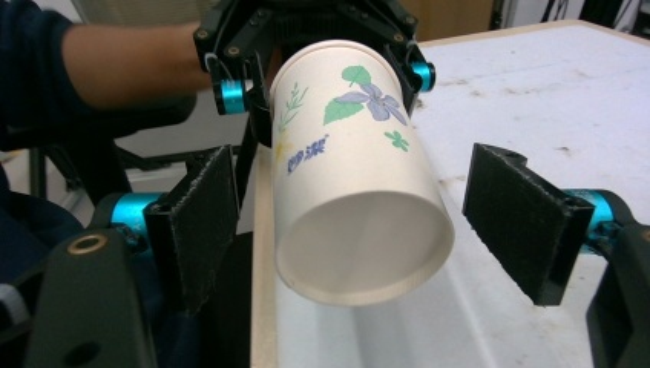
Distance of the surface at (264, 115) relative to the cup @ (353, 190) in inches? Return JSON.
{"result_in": 3.3}
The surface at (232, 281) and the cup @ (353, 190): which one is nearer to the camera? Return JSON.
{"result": "cup @ (353, 190)"}
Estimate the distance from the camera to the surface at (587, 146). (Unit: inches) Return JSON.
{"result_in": 11.3}
